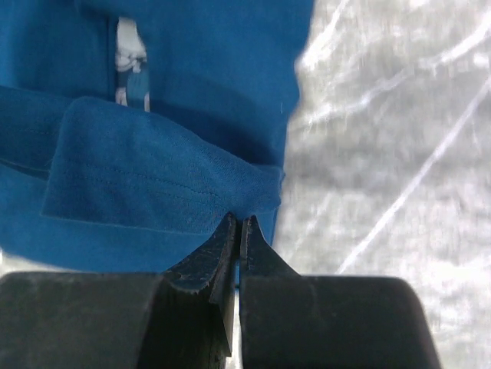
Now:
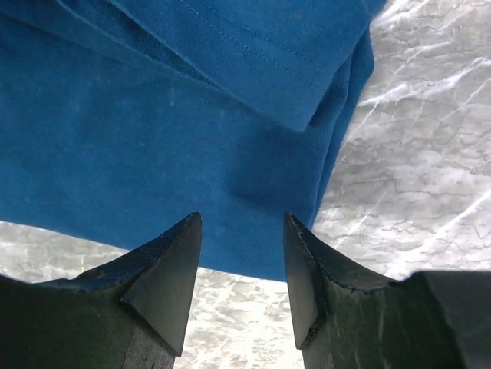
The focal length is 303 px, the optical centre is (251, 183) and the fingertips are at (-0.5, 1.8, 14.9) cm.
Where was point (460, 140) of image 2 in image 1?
[380, 148]
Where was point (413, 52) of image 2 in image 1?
[332, 85]
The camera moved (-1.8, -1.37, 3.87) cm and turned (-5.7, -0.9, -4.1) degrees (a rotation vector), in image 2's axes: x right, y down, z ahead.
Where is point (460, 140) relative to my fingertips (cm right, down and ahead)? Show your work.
Match in image 1: (380, 148)
Lens distortion: small
Corrected for the turn = (380, 148) rotated by (5.7, 0.9, 4.1) degrees = (391, 126)
Shift in x = 391 - 460 = -69 px
Pixels from centre = 391 - 251 = 140 px
Depth = (focal length * move right - pixels from centre * move ahead) / shift = (303 * (-1.8) - 140 * 3.87) / (-69) = (-545.4 - 541.8) / (-69) = -1087.2 / (-69) = 15.8 cm
Right of the camera ≈ 11.1 cm
Down from the camera ≈ -2.3 cm
From the fingertips = (right, down, depth) - fingertips = (11.1, -2.3, 15.8) - (-0.5, 1.8, 14.9) = (11.6, -4.1, 0.9) cm
Between the fingers? no
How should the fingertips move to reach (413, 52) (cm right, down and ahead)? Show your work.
Match in image 1: (332, 85)
Lens distortion: small
Corrected for the turn = (332, 85) rotated by (5.7, 0.9, 4.1) degrees = (348, 57)
Shift in x = 348 - 413 = -65 px
Pixels from centre = 348 - 251 = 97 px
Depth = (focal length * move right - pixels from centre * move ahead) / shift = (303 * (-1.8) - 97 * 3.87) / (-65) = (-545.4 - 375.39) / (-65) = -920.79 / (-65) = 14.2 cm
Right of the camera = (x - centre x) * depth / focal length = (413 - 251) * 14.2 / 303 = 7.6 cm
Down from the camera = (y - centre y) * depth / focal length = (52 - 183) * 14.2 / 303 = -6.1 cm
From the fingertips = (right, down, depth) - fingertips = (7.6, -6.1, 14.2) - (-0.5, 1.8, 14.9) = (8.1, -7.9, -0.7) cm
Between the fingers? no
